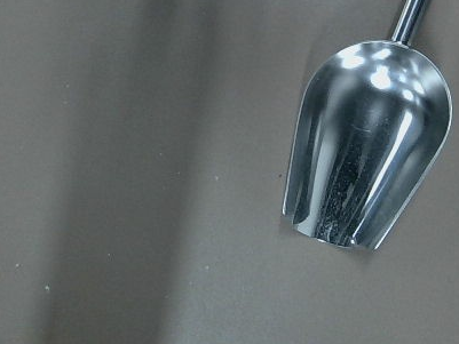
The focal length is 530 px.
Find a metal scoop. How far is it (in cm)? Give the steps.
Pixel: (377, 106)
Opposite edges: (341, 50), (450, 105)
Size in the image = sqrt((450 - 341)^2 + (105 - 50)^2) = 122 px
Physical size ≈ 7.9 cm
Depth = focal length * physical size / size in the image = 530 * 7.9 / 122 = 34.3 cm
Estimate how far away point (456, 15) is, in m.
0.389
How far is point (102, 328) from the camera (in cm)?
37.4
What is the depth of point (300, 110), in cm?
35.8
